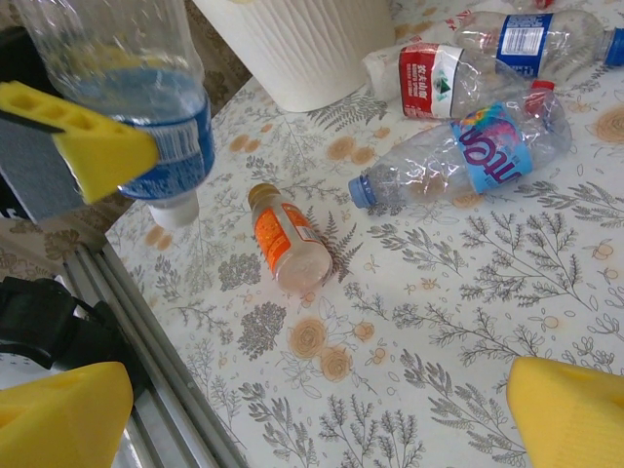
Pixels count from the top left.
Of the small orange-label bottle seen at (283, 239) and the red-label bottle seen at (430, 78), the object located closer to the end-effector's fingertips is the small orange-label bottle.
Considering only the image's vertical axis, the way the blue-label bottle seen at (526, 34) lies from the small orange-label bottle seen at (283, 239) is up.
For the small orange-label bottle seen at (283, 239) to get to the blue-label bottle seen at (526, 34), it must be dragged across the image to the right.
